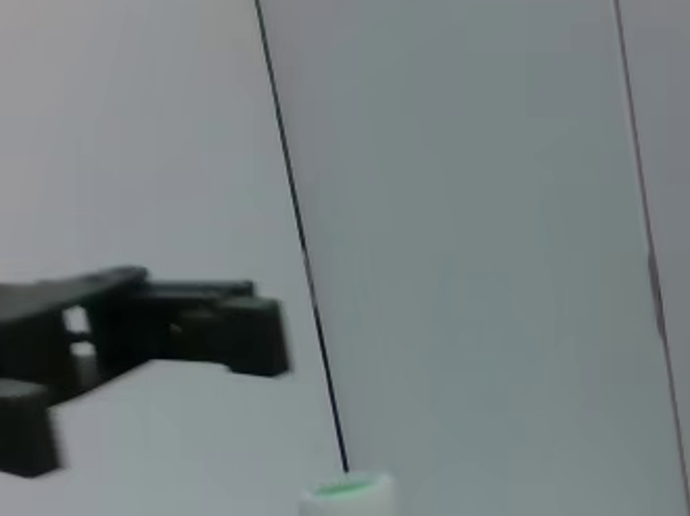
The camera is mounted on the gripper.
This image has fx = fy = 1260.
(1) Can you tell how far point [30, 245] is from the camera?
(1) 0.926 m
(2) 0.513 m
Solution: 1
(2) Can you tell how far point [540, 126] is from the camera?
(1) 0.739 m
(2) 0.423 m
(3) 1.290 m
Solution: 1
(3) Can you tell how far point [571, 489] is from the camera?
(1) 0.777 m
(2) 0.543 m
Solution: 1
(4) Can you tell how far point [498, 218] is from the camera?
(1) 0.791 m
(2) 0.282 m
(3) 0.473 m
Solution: 1
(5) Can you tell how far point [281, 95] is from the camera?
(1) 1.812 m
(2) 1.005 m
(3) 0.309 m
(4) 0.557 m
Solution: 2
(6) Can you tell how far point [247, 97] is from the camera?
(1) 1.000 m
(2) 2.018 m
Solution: 1
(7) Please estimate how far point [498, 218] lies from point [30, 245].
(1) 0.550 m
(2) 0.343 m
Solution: 2
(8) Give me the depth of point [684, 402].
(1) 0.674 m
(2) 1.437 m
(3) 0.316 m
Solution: 1
